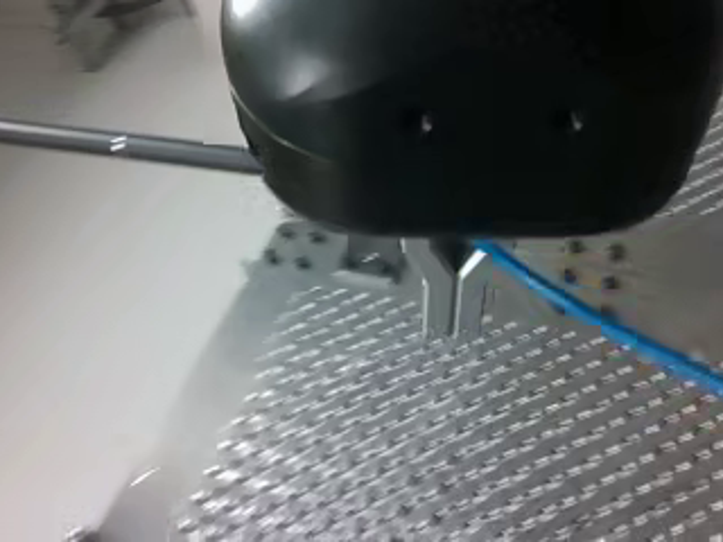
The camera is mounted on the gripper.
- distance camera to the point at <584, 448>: 0.42 m
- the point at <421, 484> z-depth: 0.42 m
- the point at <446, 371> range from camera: 0.47 m
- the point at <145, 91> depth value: 1.86 m
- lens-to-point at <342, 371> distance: 0.49 m
